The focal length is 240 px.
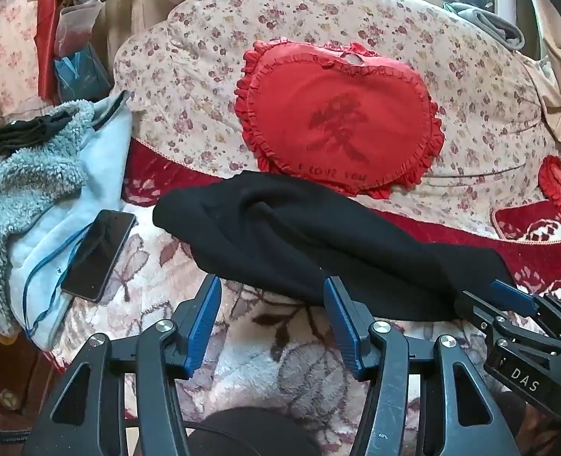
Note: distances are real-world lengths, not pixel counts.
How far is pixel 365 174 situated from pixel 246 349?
37.7cm

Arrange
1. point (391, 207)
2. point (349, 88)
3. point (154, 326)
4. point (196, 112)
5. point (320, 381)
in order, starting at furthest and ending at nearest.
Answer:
point (196, 112) → point (391, 207) → point (349, 88) → point (320, 381) → point (154, 326)

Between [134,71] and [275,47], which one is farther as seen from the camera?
[134,71]

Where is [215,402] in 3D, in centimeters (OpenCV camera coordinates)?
(-6.3, 17.4, 18.5)

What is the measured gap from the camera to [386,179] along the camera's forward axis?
0.446m

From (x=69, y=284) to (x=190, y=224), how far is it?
20.7cm

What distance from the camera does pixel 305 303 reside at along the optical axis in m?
0.249

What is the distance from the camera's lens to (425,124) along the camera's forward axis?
1.244 ft

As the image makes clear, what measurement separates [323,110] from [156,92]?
0.492 metres

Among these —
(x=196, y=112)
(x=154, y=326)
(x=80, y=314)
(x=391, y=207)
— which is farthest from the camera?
(x=196, y=112)

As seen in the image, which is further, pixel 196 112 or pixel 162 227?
pixel 196 112

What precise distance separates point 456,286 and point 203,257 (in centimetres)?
28.7

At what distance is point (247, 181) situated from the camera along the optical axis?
0.358 m

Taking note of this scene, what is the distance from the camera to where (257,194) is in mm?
317

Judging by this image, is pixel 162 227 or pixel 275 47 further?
pixel 275 47

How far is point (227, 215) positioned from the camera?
0.291 m

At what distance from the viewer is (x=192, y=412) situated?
178 millimetres

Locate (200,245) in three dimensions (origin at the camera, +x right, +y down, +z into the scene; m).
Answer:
(-0.085, 0.019, 0.244)

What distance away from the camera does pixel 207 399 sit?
185 mm

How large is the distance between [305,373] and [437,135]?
1.664 feet

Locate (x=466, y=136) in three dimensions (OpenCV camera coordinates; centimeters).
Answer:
(49.6, -23.9, 45.4)

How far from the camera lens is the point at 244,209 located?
30.3 centimetres

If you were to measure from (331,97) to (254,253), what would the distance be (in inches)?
12.03
